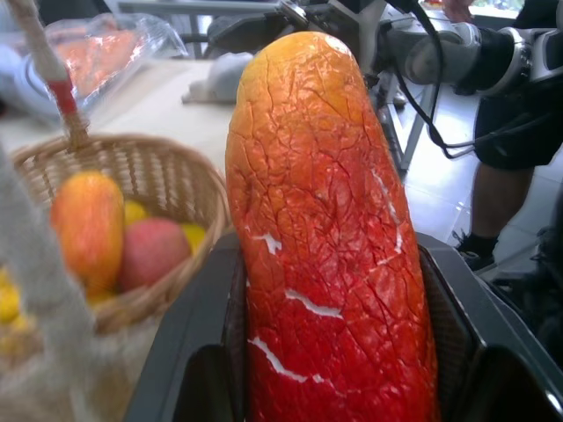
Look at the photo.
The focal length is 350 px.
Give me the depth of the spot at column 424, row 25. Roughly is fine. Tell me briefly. Looks like 291 mm.
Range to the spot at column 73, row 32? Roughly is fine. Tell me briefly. Depth: 529 mm.
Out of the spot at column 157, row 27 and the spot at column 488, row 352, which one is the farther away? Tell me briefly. The more distant is the spot at column 157, row 27.
